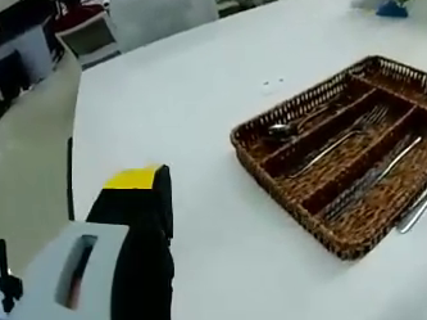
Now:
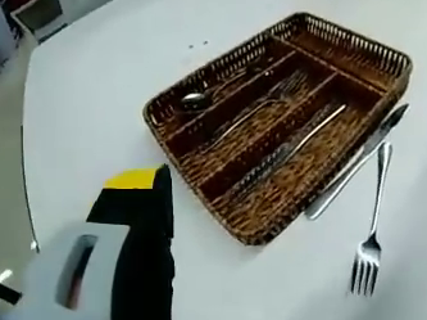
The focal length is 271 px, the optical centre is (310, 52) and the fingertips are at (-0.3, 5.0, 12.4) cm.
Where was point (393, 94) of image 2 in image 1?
out of view
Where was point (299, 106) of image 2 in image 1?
[384, 136]
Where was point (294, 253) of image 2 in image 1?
[388, 262]
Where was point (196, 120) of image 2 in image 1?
[289, 146]
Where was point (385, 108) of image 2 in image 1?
out of view
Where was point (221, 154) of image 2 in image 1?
[311, 179]
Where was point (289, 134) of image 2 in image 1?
[376, 160]
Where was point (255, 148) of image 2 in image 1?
[348, 172]
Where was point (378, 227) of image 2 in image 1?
out of view
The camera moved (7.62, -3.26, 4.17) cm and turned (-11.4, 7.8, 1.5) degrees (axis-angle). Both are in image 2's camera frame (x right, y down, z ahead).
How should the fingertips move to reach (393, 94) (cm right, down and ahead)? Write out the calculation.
Same point in image 1: out of view, so can't triangulate
Estimated depth ≈ 36.6 cm
Right of the camera ≈ 11.6 cm
Down from the camera ≈ 5.9 cm
Offset = (right, down, depth) − fingertips = (11.6, 5.9, 36.6) − (-0.3, 5.0, 12.4) = (11.9, 0.9, 24.2) cm
Between the fingers? no
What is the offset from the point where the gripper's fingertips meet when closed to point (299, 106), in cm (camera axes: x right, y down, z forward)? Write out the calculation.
Same point in image 1: (384, 136)
Lens distortion: too large to triangulate
Estimated depth ≈ 35.1 cm
Right of the camera = (x − centre x) × depth / focal length = (299 − 310) × 35.1 / 271 = -1.4 cm
Down from the camera = (y − centre y) × depth / focal length = (106 − 52) × 35.1 / 271 = 7.0 cm
Offset = (right, down, depth) − fingertips = (-1.4, 7.0, 35.1) − (-0.3, 5.0, 12.4) = (-1.1, 2.0, 22.7) cm
Between the fingers? no
